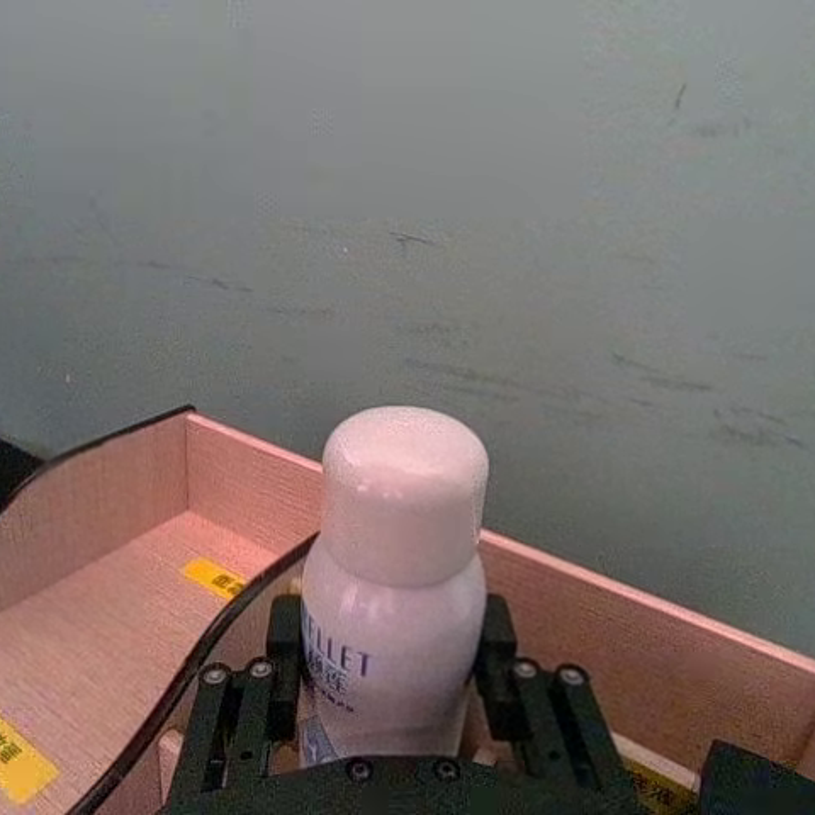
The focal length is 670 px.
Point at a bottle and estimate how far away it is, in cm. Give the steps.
Pixel: (396, 579)
Edges: (303, 585), (486, 587)
Size in the image = √((486 - 303)² + (587 - 585)²) = 183 px
True size ≈ 3.9 cm
Depth = focal length × true size / size in the image = 670 × 3.9 / 183 = 14.3 cm
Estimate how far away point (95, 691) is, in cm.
23.3
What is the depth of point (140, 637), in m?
0.259
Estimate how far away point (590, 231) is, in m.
0.274
